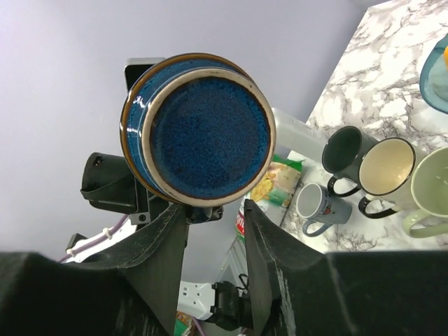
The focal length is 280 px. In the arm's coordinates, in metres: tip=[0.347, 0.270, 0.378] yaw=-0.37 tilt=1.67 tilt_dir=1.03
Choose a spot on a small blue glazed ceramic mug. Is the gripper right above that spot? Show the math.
Small blue glazed ceramic mug: pixel (198, 125)
Where the gripper would land: right of the image
Gap right in the image ≈ 0.046 m (measured in the arm's xy plane; from this camera angle, the point appears left of the landing spot)
Gap up in the image ≈ -0.012 m
Image right, in the arm's axes = (cos(yaw), sin(yaw)) = (cos(-0.37), sin(-0.37)) = (0.932, -0.362)
Image up, in the arm's axes = (-sin(yaw), cos(yaw)) = (0.362, 0.932)
Move = gap right × image right + gap up × image up = 0.046 × (0.932, -0.362) + (-0.012) × (0.362, 0.932) = (0.039, -0.028) m
Target = tip + move = (0.347, 0.270) + (0.039, -0.028) = (0.386, 0.242) m
Length of the move = √(0.039² + (-0.028)²) = 0.048 m
Lined up (within 0.02 m)? 0.048 ≥ 0.02, so no
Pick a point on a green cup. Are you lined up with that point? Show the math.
Green cup: pixel (430, 178)
Where the gripper would land: right of the image
Gap right in the image ≈ 0.034 m (measured in the arm's xy plane; from this camera angle, the point appears left of the landing spot)
Gap up in the image ≈ 0.156 m
Image right, in the arm's axes = (cos(yaw), sin(yaw)) = (cos(-0.37), sin(-0.37)) = (0.932, -0.362)
Image up, in the arm's axes = (-sin(yaw), cos(yaw)) = (0.362, 0.932)
Move = gap right × image right + gap up × image up = 0.034 × (0.932, -0.362) + 0.156 × (0.362, 0.932) = (0.088, 0.133) m
Target = tip + move = (0.347, 0.270) + (0.088, 0.133) = (0.435, 0.403) m
Length of the move = √(0.088² + 0.133²) = 0.159 m
Lined up (within 0.02 m)? 0.159 ≥ 0.02, so no
